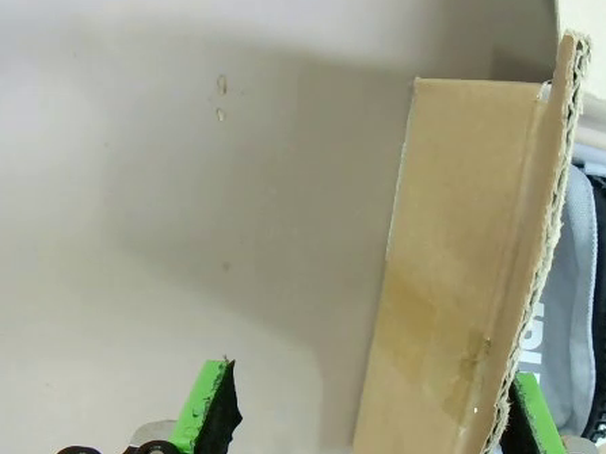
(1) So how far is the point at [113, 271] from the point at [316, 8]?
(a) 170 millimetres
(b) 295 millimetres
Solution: (a)
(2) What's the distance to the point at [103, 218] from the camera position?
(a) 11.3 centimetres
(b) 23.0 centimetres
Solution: (b)
